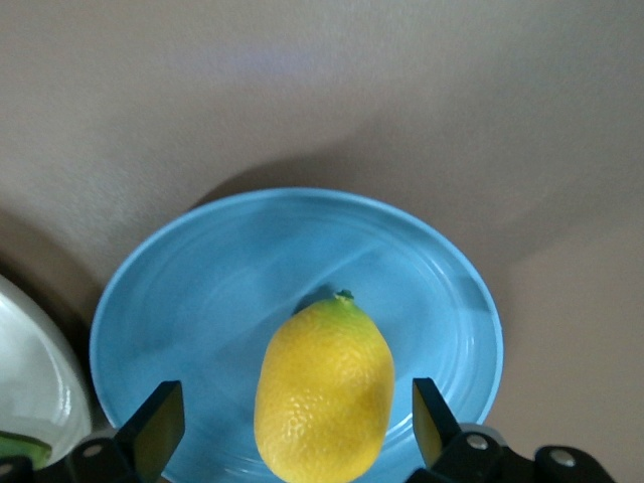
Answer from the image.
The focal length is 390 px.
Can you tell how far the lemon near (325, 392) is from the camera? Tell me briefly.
Roughly 16.1 centimetres.
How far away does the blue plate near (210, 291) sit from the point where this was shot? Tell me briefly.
Approximately 19.7 centimetres.
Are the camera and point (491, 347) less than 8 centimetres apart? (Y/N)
N.
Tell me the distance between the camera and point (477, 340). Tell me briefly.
Looks like 19.5 centimetres.
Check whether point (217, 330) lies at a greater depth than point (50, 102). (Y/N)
Y.
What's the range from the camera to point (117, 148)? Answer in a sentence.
I'd say 17.7 centimetres.
